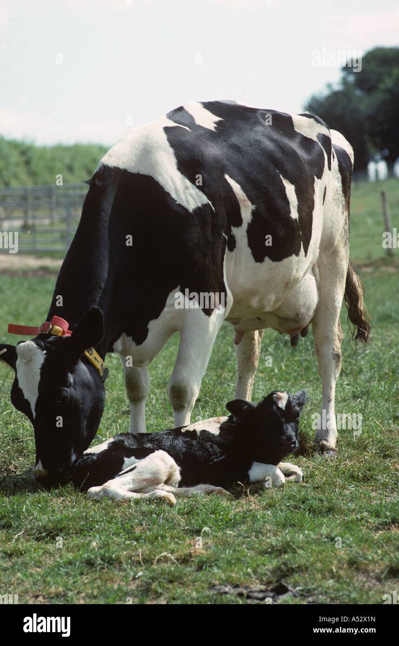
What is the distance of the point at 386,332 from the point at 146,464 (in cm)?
622

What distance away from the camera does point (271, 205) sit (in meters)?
5.09

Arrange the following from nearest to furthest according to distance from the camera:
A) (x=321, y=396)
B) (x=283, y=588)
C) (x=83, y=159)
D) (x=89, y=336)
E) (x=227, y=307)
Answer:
(x=283, y=588) < (x=89, y=336) < (x=227, y=307) < (x=321, y=396) < (x=83, y=159)

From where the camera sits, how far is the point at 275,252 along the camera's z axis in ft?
16.9

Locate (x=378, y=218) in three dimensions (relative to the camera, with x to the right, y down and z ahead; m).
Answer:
(8.20, -4.79, 30.88)

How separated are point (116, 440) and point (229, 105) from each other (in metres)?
2.82

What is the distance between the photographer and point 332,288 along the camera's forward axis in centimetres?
605

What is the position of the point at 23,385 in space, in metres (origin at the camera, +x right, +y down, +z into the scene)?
(-1.03, 0.37, 3.95)

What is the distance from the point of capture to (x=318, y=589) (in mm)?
2961

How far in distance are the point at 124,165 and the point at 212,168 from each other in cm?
62

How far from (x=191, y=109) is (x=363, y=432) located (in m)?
2.92

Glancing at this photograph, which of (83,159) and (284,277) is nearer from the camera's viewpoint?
(284,277)

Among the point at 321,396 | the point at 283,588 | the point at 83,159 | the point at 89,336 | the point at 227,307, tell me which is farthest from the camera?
the point at 83,159

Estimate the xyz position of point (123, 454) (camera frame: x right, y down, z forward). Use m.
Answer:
(-0.49, 0.84, 4.31)

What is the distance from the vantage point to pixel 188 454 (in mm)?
4418

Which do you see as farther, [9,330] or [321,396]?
[321,396]

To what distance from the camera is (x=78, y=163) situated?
47.9 metres

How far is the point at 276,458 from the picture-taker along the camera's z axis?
4.47m

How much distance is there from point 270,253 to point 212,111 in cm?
121

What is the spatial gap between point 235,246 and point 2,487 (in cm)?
230

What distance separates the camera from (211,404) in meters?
6.33

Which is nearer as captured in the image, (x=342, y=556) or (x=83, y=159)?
(x=342, y=556)

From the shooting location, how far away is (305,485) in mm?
4391
